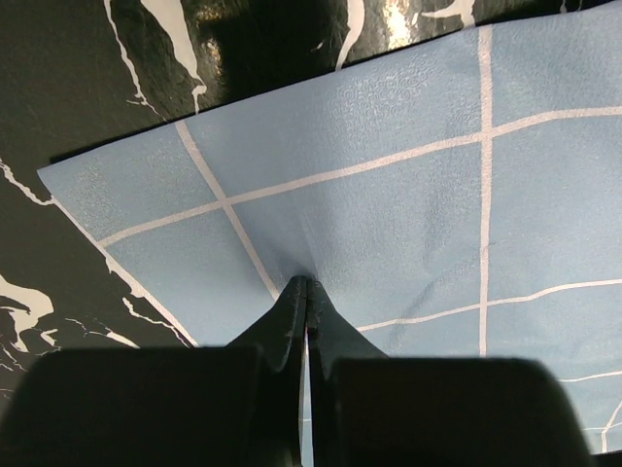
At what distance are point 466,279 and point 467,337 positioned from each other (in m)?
0.043

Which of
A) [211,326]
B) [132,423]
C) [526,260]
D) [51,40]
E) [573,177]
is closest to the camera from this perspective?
[132,423]

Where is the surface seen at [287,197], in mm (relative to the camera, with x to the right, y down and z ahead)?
(-8, -13, 122)

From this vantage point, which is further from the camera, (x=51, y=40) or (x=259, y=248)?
(x=259, y=248)

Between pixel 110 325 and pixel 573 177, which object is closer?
pixel 573 177

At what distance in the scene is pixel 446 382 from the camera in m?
0.034

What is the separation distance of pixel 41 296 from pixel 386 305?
0.460ft

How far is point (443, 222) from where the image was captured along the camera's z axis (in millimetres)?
130

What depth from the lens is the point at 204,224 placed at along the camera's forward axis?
0.129 metres

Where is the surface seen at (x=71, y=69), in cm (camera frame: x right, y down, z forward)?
(-6.1, -4.3, 9.5)

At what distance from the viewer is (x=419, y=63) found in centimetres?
9.7

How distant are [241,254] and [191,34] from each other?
0.073 meters

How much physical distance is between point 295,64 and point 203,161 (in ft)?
0.128

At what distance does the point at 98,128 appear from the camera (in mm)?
106

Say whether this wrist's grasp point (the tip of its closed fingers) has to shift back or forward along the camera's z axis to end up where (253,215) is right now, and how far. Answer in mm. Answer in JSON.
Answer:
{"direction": "back", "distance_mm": 22}

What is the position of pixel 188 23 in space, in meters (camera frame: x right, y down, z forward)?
(-0.030, -0.051, 0.090)

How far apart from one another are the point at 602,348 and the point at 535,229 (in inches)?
4.02

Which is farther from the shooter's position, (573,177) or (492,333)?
(492,333)

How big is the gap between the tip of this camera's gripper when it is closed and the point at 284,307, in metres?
0.041

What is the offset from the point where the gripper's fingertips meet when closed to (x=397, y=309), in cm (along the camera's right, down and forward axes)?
(3.8, 1.2, 1.2)

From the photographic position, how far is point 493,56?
9.6cm

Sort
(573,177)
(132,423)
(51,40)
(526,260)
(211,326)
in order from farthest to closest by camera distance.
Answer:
(211,326) → (526,260) → (573,177) → (51,40) → (132,423)

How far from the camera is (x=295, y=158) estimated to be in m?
0.113

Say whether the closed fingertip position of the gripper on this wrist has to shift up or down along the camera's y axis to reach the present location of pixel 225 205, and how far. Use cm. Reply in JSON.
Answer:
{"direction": "up", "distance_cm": 3.0}

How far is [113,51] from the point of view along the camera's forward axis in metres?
0.093

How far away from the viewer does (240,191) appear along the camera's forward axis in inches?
4.74

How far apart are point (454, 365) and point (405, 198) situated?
3.75 inches
